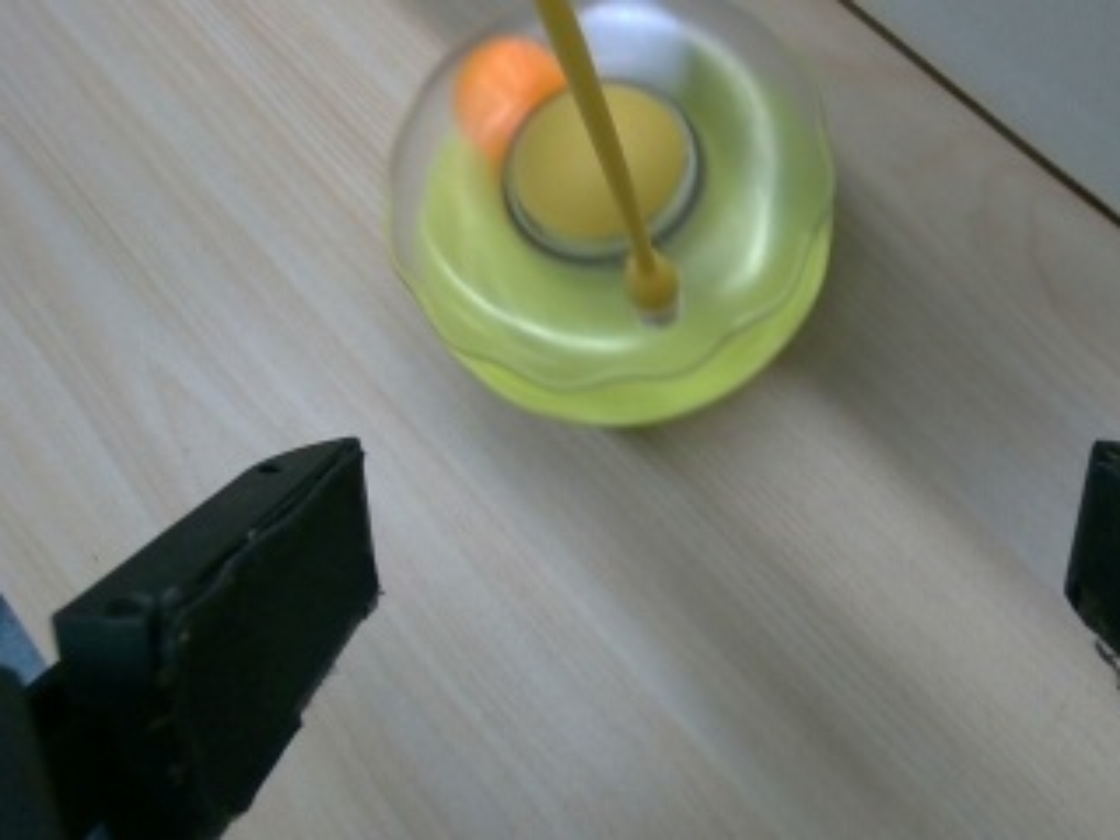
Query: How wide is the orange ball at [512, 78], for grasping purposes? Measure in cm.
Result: approximately 2.1 centimetres
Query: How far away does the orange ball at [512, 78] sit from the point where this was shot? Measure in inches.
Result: approximately 5.7 inches
